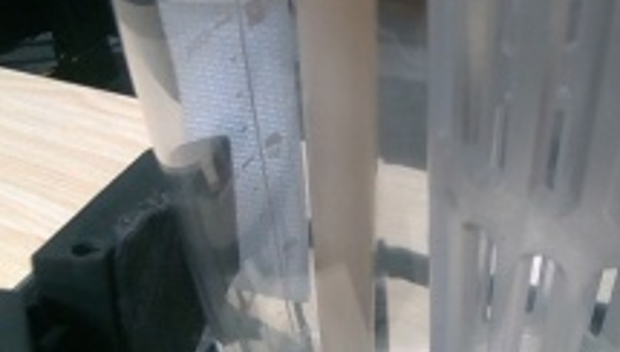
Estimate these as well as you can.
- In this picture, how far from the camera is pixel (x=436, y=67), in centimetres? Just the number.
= 6
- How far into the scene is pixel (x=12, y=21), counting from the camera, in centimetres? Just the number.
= 136
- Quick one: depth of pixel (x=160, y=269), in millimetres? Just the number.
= 78
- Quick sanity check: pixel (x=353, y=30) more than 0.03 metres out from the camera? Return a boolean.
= True
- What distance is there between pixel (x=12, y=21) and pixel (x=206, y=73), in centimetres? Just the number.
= 145
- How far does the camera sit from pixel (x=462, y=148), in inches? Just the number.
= 2
